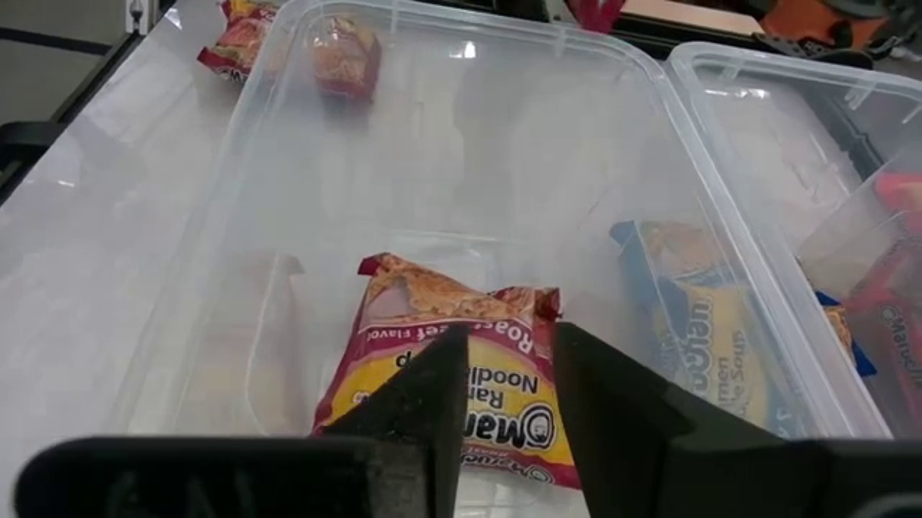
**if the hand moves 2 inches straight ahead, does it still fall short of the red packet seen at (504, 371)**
Yes

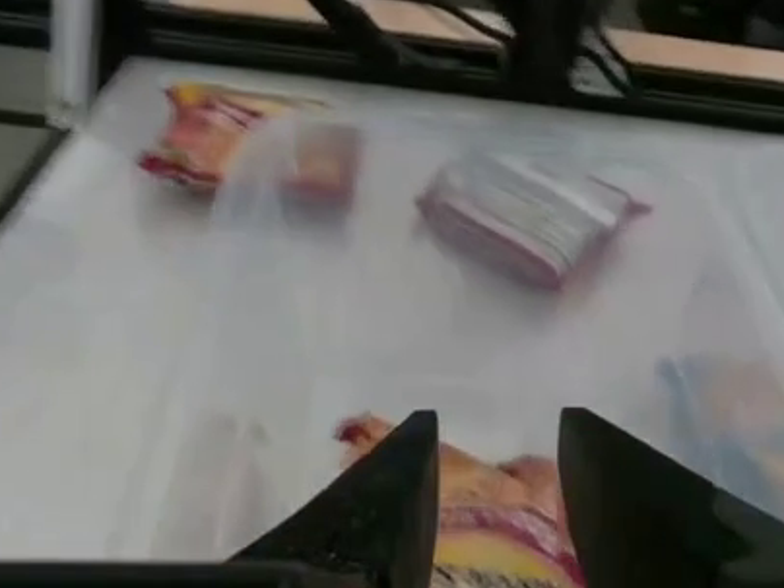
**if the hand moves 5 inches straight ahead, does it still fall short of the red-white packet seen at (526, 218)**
Yes

